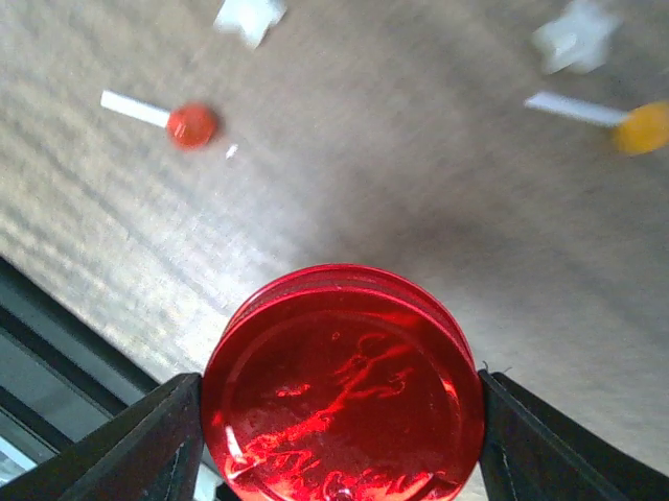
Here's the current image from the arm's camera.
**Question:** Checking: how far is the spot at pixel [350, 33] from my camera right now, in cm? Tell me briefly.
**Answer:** The distance between the lens and the spot at pixel [350, 33] is 13.5 centimeters.

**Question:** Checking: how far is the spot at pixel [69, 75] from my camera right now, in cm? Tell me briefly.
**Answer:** The distance between the lens and the spot at pixel [69, 75] is 14.6 centimeters.

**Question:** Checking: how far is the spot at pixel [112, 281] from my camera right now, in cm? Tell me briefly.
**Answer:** The distance between the lens and the spot at pixel [112, 281] is 15.6 centimeters.

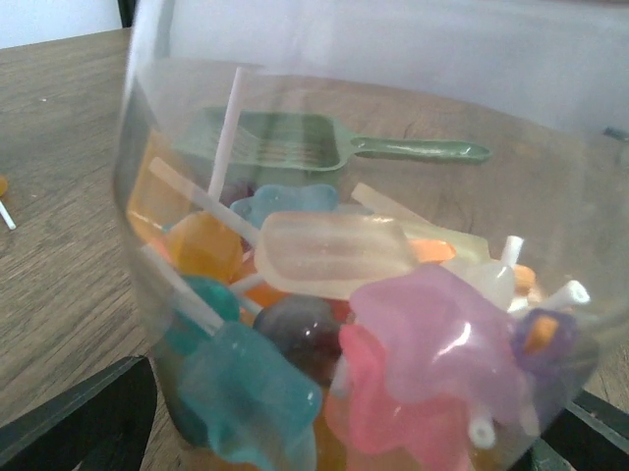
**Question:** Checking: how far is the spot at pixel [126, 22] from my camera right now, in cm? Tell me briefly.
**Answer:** The distance between the lens and the spot at pixel [126, 22] is 60.5 centimeters.

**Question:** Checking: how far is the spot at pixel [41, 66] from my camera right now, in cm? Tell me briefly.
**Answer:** The distance between the lens and the spot at pixel [41, 66] is 38.6 centimeters.

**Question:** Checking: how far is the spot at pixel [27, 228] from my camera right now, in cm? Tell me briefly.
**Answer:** The distance between the lens and the spot at pixel [27, 228] is 17.8 centimeters.

